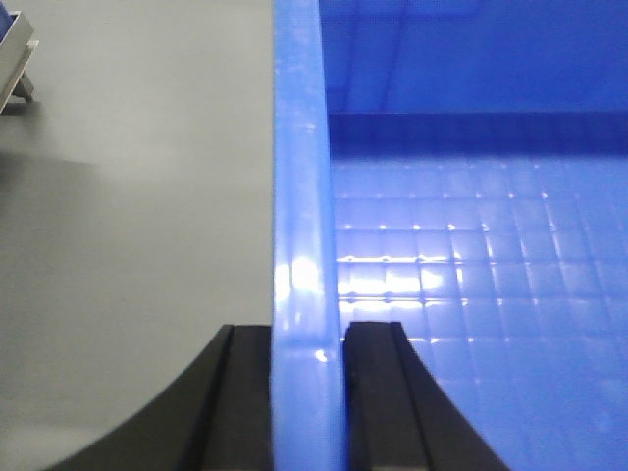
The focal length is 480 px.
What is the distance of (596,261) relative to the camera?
296 mm

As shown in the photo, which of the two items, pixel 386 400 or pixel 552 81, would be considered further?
pixel 552 81

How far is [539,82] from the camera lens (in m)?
0.300

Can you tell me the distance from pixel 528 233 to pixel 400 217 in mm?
76

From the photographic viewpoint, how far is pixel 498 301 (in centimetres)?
27.1

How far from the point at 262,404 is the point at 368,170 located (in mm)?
246

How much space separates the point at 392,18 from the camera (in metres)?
0.295

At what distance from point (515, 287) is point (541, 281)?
1.6cm

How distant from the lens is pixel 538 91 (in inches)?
11.89

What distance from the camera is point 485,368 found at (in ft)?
0.825

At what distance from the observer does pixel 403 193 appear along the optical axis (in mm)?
301

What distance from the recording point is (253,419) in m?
0.083

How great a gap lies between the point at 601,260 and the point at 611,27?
14.5cm

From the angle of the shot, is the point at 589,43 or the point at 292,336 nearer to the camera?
the point at 292,336

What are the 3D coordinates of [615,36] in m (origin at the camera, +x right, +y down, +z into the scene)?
(0.197, -0.113, 0.307)

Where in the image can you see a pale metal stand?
[17,71]

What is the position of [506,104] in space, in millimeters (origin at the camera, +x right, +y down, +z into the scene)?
(130, -71, 313)

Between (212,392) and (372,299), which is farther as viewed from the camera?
(372,299)
